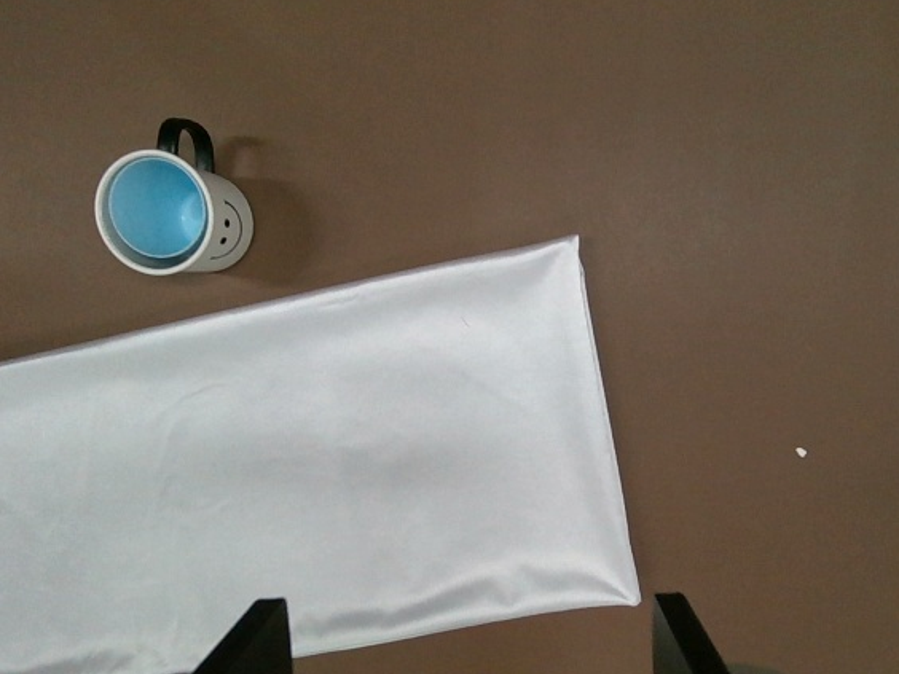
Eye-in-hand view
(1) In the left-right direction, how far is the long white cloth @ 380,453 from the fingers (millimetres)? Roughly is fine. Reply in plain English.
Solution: I need to move sideways to line up with the long white cloth @ 380,453, and the move is 112 millimeters left.
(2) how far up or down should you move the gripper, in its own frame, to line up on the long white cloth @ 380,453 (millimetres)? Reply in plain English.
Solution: The up/down offset of the long white cloth @ 380,453 from the tool axis, in the gripper's frame, is 58 millimeters down.
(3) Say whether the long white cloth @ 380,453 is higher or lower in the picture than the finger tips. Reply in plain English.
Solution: In the picture, the long white cloth @ 380,453 appears higher than the finger tips.
